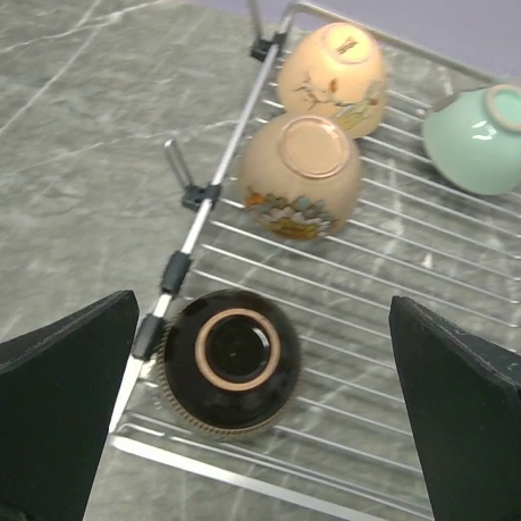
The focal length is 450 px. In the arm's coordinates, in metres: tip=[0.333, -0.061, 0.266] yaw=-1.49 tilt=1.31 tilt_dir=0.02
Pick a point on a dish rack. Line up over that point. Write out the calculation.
Dish rack: at (456, 251)
Where the gripper would land: (224, 371)
Offset right in the image: about 0.243 m
Offset up in the image: about 0.148 m
Image right, in the arm's axes = (cos(yaw), sin(yaw)) = (cos(-1.49), sin(-1.49)) = (0.081, -0.997)
Image up, in the arm's axes = (-sin(yaw), cos(yaw)) = (0.997, 0.081)
Move = offset right * image right + offset up * image up = 0.243 * (0.081, -0.997) + 0.148 * (0.997, 0.081) = (0.167, -0.230) m
Target = tip + move = (0.333, -0.061) + (0.167, -0.230) = (0.500, -0.291) m
Distance to move = sqrt(0.167^2 + (-0.230)^2) = 0.284 m
Already lined up (within 0.02 m)? 0.284 >= 0.02, so no
